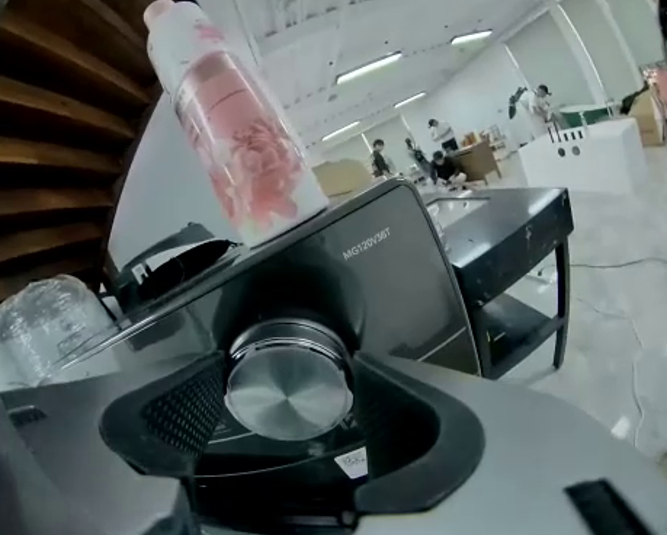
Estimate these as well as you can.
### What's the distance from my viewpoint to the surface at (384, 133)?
The depth is 464.4 cm.

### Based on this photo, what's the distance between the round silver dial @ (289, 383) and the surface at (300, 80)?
I get 373.7 cm.

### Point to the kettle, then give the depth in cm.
No kettle in view, so I can't say.

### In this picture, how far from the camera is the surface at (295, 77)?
The surface at (295, 77) sits about 240.2 cm away.

